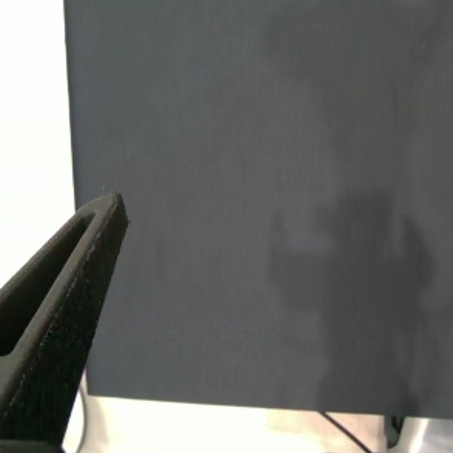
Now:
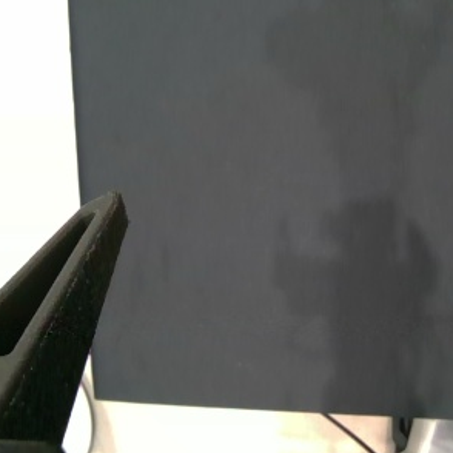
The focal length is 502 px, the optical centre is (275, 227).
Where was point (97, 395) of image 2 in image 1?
[91, 390]
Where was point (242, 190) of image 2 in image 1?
[239, 186]
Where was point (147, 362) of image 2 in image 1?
[140, 358]
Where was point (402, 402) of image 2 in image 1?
[396, 402]
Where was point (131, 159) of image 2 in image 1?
[127, 153]
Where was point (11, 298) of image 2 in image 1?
on the gripper
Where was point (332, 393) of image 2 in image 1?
[325, 391]
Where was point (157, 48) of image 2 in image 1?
[154, 41]
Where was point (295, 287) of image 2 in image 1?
[290, 284]
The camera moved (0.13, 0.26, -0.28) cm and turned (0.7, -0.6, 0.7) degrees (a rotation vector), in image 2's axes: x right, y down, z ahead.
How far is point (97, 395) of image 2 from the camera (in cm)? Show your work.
Same point in image 1: (91, 390)
Lens distortion: small
Corrected for the turn = (91, 390) rotated by (-0.7, 0.6, -0.7) degrees = (98, 398)
Shift in y = 398 − 395 = 3 px, too small to triangulate
Depth by eye ≈ 47.0 cm
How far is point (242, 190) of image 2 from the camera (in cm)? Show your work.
Same point in image 1: (239, 186)
Lens distortion: small
Corrected for the turn = (239, 186) rotated by (-0.7, 0.6, -0.7) degrees = (244, 193)
Shift in y = 193 − 190 = 3 px, too small to triangulate
Depth by eye ≈ 43.1 cm
